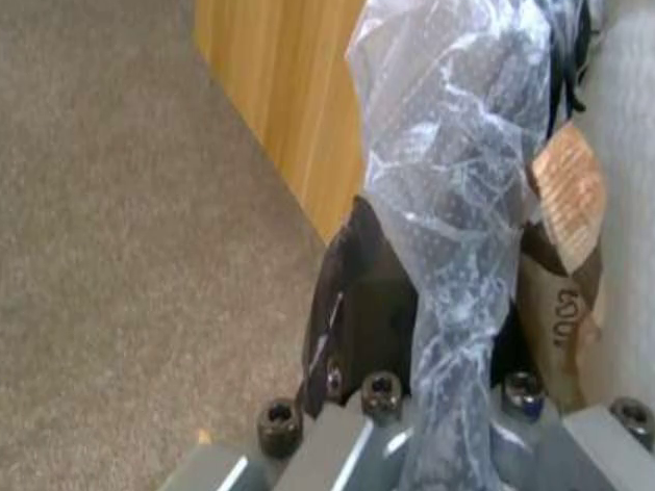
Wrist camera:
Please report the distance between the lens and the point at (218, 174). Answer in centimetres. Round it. It's about 62 centimetres away.
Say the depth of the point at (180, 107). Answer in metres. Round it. Estimated at 0.67 metres.
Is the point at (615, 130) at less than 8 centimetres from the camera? No
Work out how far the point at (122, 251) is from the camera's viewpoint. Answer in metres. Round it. Roughly 0.53 metres from the viewpoint.
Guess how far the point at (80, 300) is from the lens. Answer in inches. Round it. Its depth is about 19 inches.
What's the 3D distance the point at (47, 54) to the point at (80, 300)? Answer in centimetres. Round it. The distance is about 30 centimetres.
